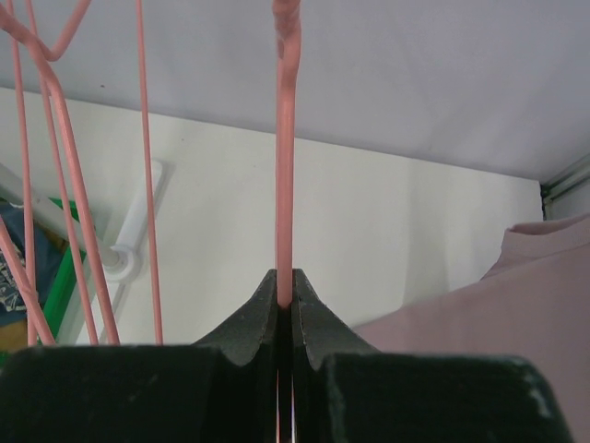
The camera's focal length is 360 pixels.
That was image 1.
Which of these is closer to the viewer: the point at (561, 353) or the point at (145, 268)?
point at (561, 353)

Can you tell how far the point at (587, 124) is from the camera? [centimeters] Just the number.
53.8

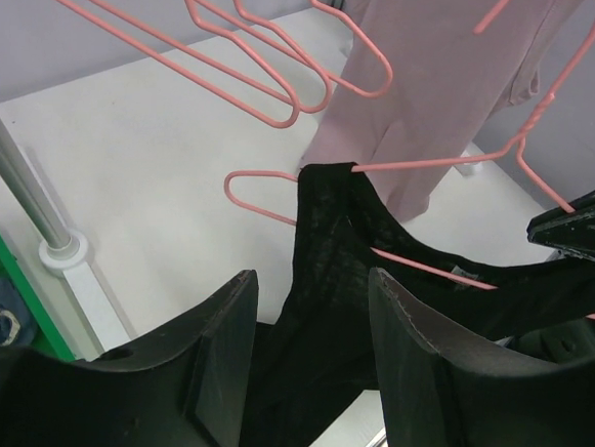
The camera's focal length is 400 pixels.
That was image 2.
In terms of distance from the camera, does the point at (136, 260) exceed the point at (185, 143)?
No.

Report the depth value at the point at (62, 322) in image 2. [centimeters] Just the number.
48.1

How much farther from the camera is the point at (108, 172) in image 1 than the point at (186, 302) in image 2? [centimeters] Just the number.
10.2

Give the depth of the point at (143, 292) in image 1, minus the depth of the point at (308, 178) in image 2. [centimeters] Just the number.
23.9

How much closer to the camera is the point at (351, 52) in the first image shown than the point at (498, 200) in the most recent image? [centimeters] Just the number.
21.1

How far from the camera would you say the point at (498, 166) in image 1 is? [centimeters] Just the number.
66.8

